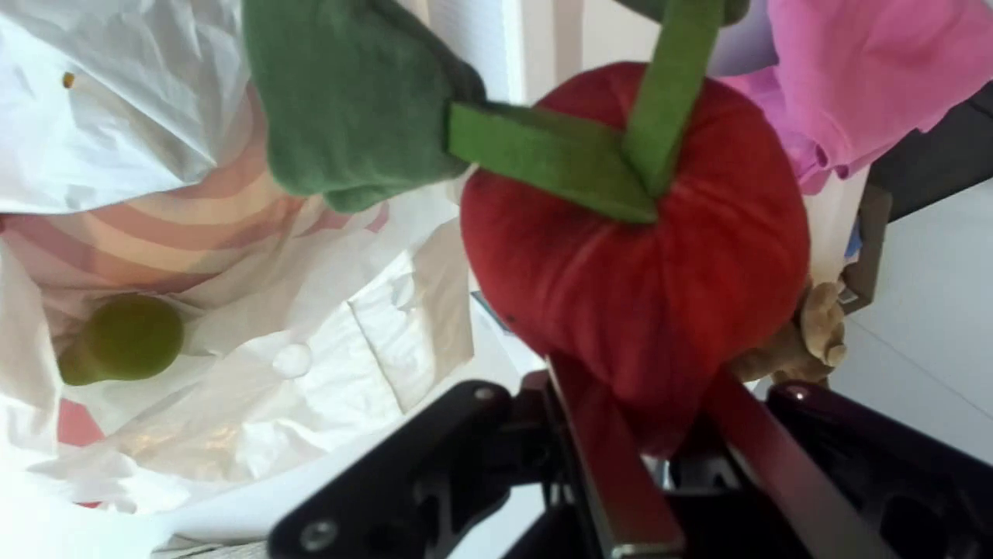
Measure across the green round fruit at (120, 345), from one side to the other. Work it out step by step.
Actual span ≈ 6.9 cm
Opposite edges: (116, 295), (124, 380)
Span in pixels = √((124 - 116)² + (380 - 295)²) = 85 px
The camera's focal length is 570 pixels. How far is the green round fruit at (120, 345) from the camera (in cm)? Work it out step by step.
Depth = focal length · actual span / span in pixels = 570 · 6.9 / 85 = 46.3 cm
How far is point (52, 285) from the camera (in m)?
0.448
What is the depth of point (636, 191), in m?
0.111
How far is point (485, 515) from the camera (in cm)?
11.9
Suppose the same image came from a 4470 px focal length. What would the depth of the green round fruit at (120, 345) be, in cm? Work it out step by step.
Depth = focal length · actual span / span in pixels = 4470 · 6.9 / 85 = 362.9 cm
